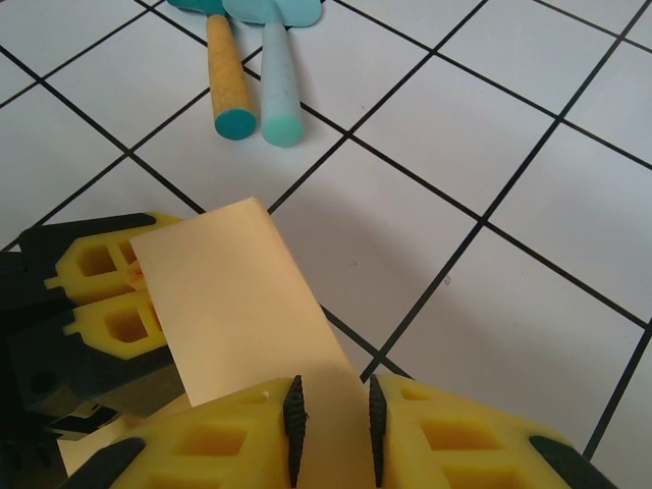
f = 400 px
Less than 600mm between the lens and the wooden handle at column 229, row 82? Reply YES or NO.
YES.
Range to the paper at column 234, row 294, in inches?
4.3in.
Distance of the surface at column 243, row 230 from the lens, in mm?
118mm.
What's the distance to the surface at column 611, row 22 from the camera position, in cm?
30.3cm.
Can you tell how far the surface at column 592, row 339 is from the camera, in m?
0.204m.
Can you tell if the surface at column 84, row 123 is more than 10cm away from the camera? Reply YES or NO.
YES.
